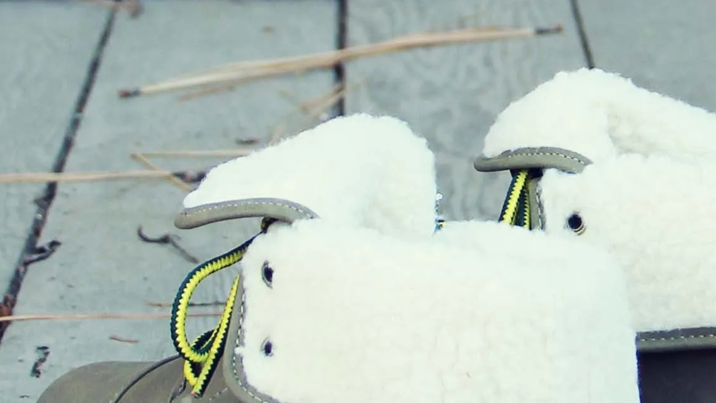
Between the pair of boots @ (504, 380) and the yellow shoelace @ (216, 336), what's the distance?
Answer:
Straight line: 164 millimetres.
